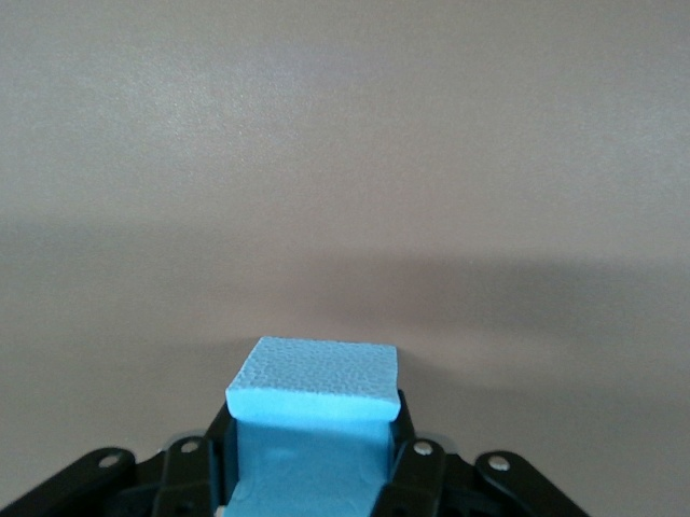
Tell me the distance from the viewpoint to the blue block seen at (313, 427). -> About 13.8 cm
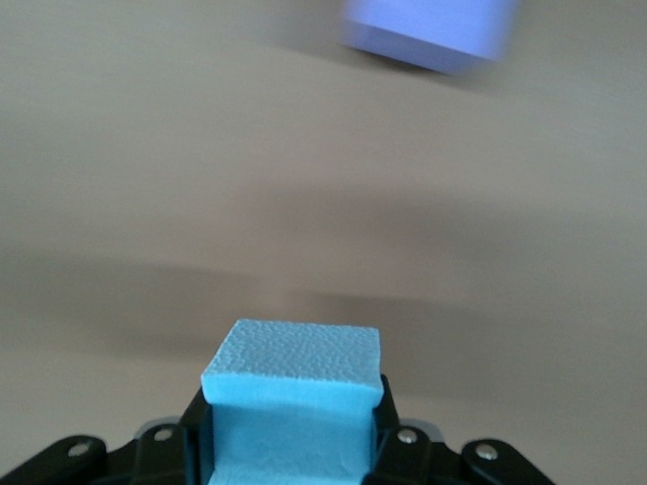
Tell me the distance from the viewpoint to point (493, 117). -> About 25.7 cm
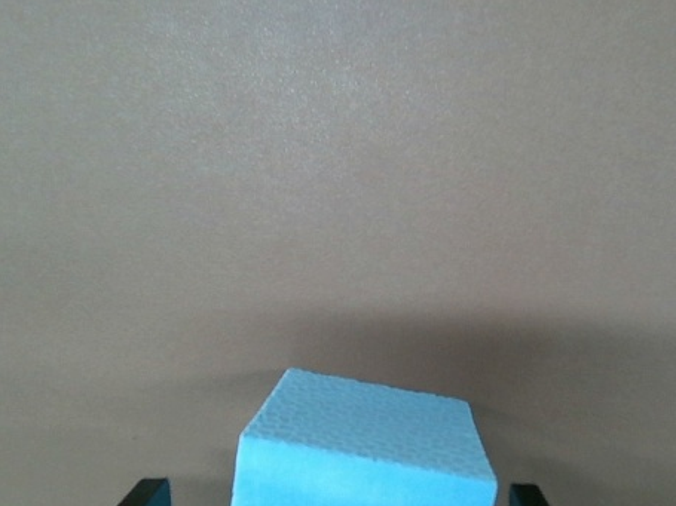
Tell me the distance from the viewpoint to point (675, 116). -> About 16.9 cm
